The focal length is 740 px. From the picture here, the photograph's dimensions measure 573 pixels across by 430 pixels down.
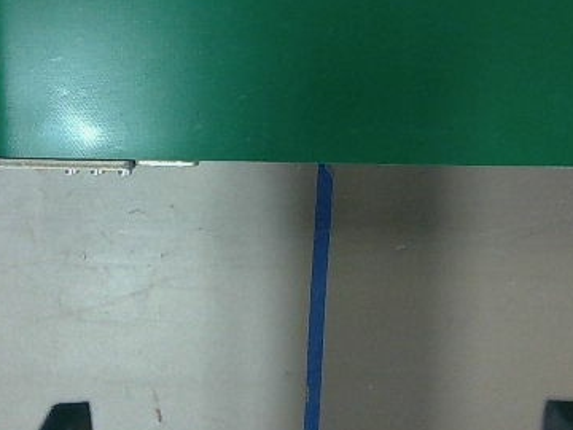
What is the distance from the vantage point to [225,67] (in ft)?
1.238

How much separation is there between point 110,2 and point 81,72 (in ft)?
0.128

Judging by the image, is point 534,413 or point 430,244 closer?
point 430,244

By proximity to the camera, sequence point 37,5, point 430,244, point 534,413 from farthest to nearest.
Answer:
point 534,413, point 430,244, point 37,5

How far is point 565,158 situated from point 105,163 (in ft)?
0.799

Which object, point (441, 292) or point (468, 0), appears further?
point (441, 292)

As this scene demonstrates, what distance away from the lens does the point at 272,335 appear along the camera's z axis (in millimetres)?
492

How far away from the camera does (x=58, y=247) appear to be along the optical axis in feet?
1.544

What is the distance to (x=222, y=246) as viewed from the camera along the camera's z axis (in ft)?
1.557

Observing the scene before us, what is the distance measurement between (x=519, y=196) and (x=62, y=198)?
28.9 centimetres

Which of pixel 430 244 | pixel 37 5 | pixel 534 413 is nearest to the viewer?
pixel 37 5

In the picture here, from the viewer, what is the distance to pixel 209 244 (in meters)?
0.474

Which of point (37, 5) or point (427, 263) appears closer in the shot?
point (37, 5)

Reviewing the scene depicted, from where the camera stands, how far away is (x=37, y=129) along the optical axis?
1.250ft

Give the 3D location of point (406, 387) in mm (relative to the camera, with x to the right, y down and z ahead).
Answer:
(80, 114, 505)

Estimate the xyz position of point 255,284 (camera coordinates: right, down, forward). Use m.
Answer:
(-0.020, 0.044, 0.482)

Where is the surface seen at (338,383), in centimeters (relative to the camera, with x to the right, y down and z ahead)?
(3.4, 11.1, 50.2)

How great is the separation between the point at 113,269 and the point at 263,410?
0.137m

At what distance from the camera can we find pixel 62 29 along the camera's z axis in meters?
0.369

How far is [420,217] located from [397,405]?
0.130m

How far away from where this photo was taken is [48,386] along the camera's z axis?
1.625ft

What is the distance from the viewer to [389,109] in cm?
38.6

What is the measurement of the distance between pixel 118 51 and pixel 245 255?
16.3 cm
